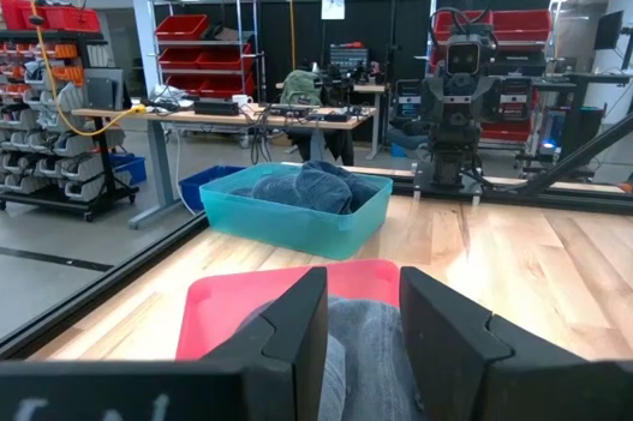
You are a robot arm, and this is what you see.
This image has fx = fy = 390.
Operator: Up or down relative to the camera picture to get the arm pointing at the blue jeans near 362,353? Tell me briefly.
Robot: Down from the camera's view.
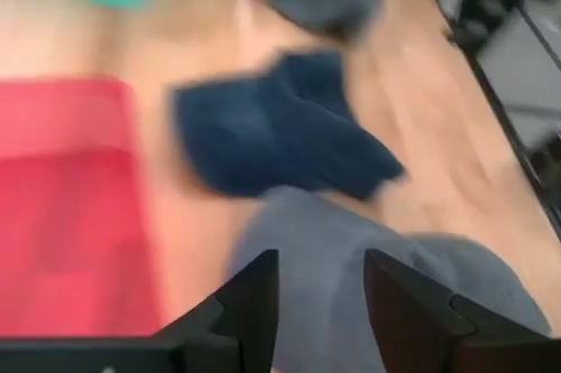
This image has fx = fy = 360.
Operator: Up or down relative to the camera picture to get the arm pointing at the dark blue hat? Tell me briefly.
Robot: Up from the camera's view.
